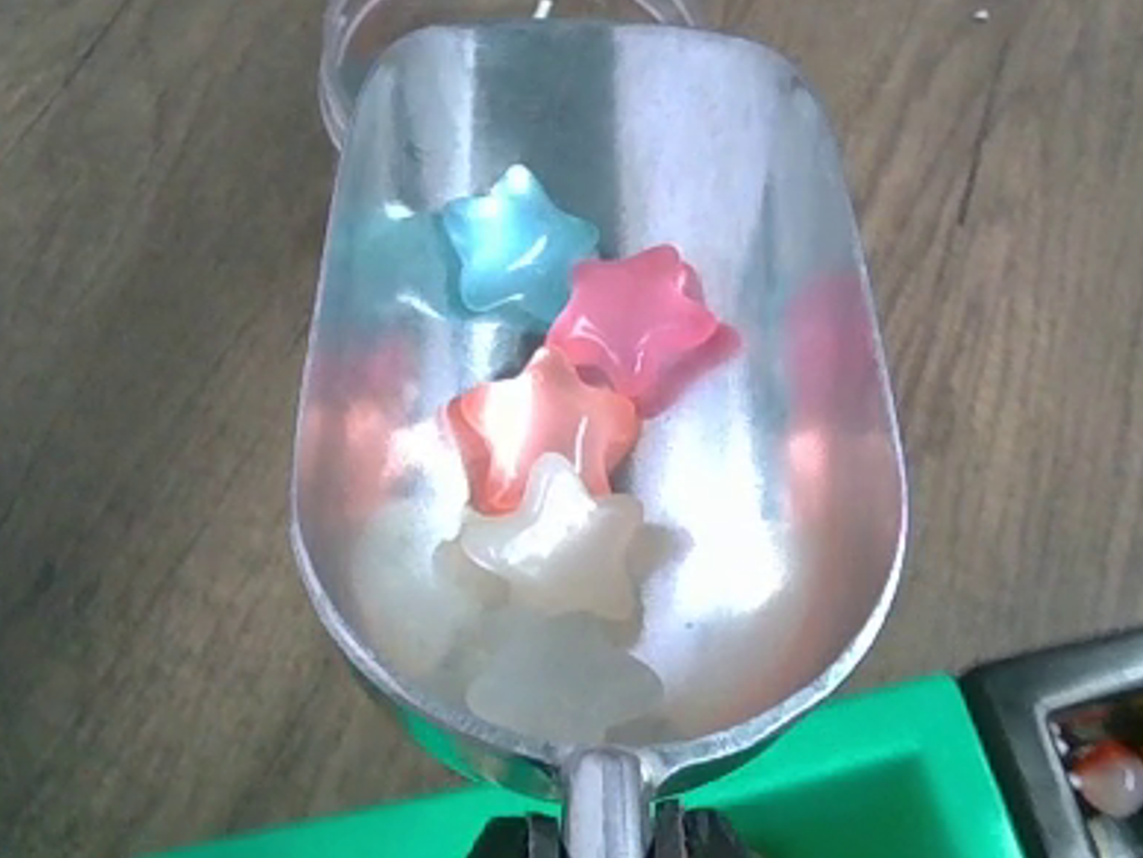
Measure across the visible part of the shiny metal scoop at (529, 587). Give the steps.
Real size ≈ 5.1 cm
Edges: (309, 587), (894, 587)
Size in pixels = 894 − 309 = 585 px
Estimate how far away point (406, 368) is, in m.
0.119
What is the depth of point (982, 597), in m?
0.267
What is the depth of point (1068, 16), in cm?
35.2
